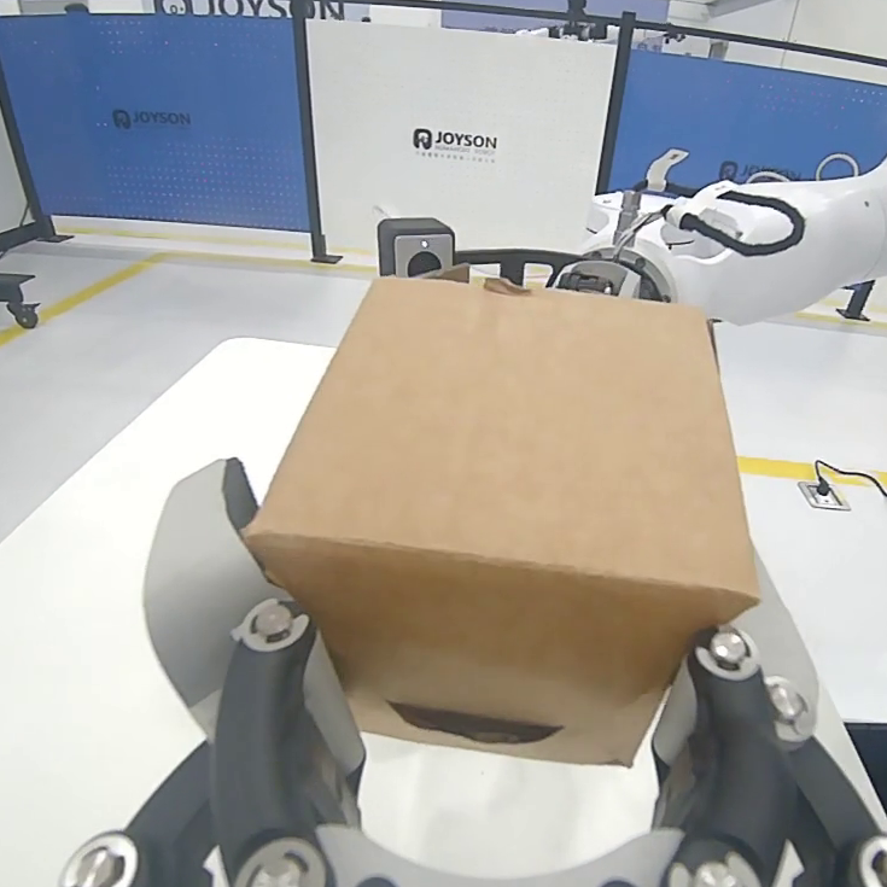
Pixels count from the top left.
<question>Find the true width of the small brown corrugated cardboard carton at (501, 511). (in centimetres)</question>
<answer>7.6 cm</answer>
